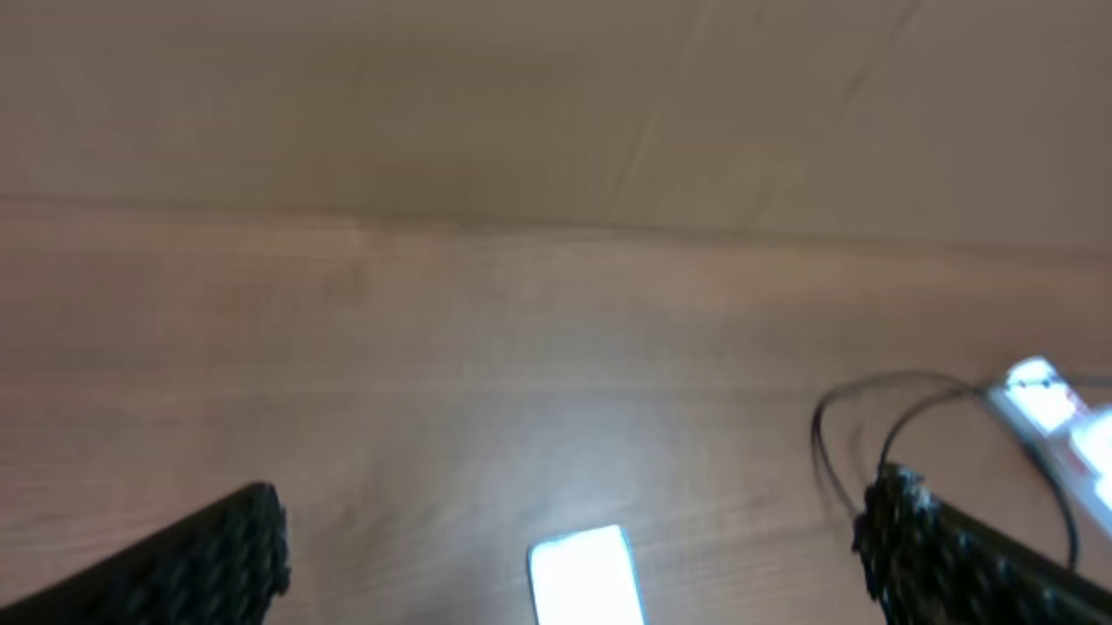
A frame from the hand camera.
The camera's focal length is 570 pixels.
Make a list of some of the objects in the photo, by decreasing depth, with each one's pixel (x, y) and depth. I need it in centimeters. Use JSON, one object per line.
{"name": "white rectangular object", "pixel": [1034, 398], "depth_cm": 52.6}
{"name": "white rectangular object", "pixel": [588, 577], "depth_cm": 41.3}

